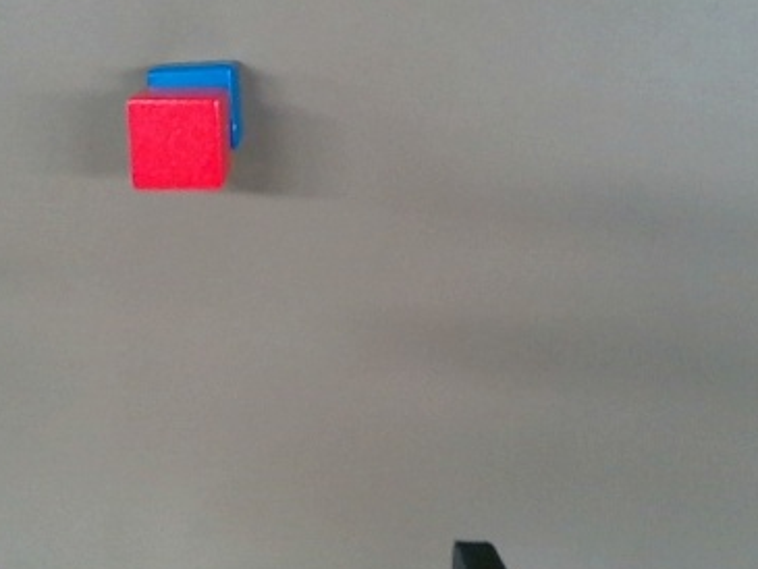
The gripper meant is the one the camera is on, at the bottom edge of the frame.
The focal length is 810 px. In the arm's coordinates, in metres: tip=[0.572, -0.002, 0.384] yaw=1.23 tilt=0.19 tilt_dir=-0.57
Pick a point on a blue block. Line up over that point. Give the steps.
Blue block: at (204, 79)
Spot straight below the gripper: (279, 187)
Offset right in the image ~ -0.041 m
Offset up in the image ~ 0.074 m
Image right, in the arm's axes = (cos(yaw), sin(yaw)) = (cos(1.23), sin(1.23)) = (0.334, 0.942)
Image up, in the arm's axes = (-sin(yaw), cos(yaw)) = (-0.942, 0.334)
Move = offset right * image right + offset up * image up = -0.041 * (0.334, 0.942) + 0.074 * (-0.942, 0.334) = (-0.083, -0.014) m
New position = tip + move = (0.572, -0.002) + (-0.083, -0.014) = (0.489, -0.016) m
Length of the move = sqrt((-0.083)**2 + (-0.014)**2) = 0.084 m
Already lined up (within 0.02 m)? 0.084 >= 0.02, so no
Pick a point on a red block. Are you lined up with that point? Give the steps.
Red block: at (179, 142)
Spot straight below the gripper: (279, 187)
Offset right in the image ~ -0.049 m
Offset up in the image ~ 0.045 m
Image right, in the arm's axes = (cos(yaw), sin(yaw)) = (cos(1.23), sin(1.23)) = (0.334, 0.942)
Image up, in the arm's axes = (-sin(yaw), cos(yaw)) = (-0.942, 0.334)
Move = offset right * image right + offset up * image up = -0.049 * (0.334, 0.942) + 0.045 * (-0.942, 0.334) = (-0.059, -0.031) m
New position = tip + move = (0.572, -0.002) + (-0.059, -0.031) = (0.513, -0.033) m
Length of the move = sqrt((-0.059)**2 + (-0.031)**2) = 0.067 m
Lined up (within 0.02 m)? 0.067 >= 0.02, so no
